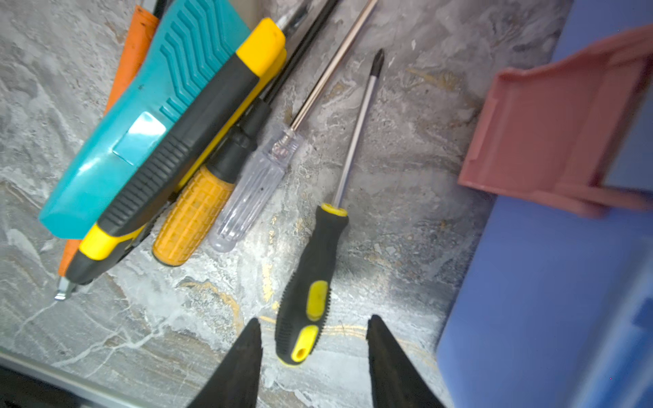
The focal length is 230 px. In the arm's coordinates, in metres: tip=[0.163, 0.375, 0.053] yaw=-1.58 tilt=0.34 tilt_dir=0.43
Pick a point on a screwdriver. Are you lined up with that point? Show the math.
Screwdriver: at (304, 299)
Spot straight below the gripper: (312, 310)
Offset right in the picture: about -0.003 m
Offset up in the picture: about 0.004 m
Picture right, in the arm's axes = (cos(yaw), sin(yaw)) = (cos(-1.58), sin(-1.58)) = (-0.009, -1.000)
Picture up, in the arm's axes = (-sin(yaw), cos(yaw)) = (1.000, -0.009)
Move = offset right * picture right + offset up * picture up = -0.003 * (-0.009, -1.000) + 0.004 * (1.000, -0.009) = (0.004, 0.003) m
Target = tip + move = (0.163, 0.375) + (0.004, 0.003) = (0.167, 0.378) m
Distance to move = sqrt(0.004^2 + 0.003^2) = 0.005 m
Lined up (within 0.02 m)? 0.005 < 0.02, so yes
